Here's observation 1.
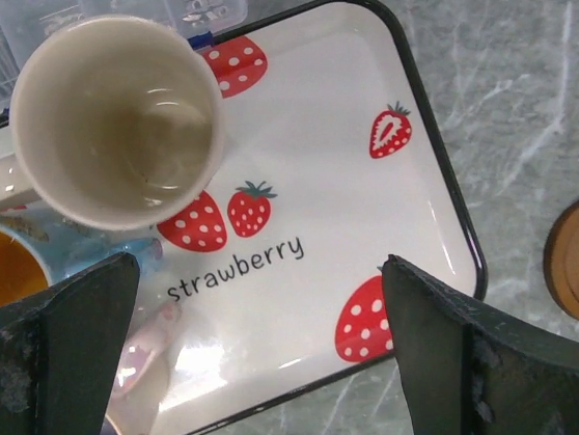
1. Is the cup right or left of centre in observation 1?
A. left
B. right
A
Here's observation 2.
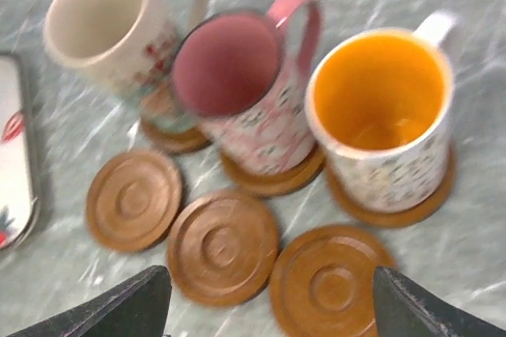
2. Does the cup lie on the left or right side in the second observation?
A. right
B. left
A
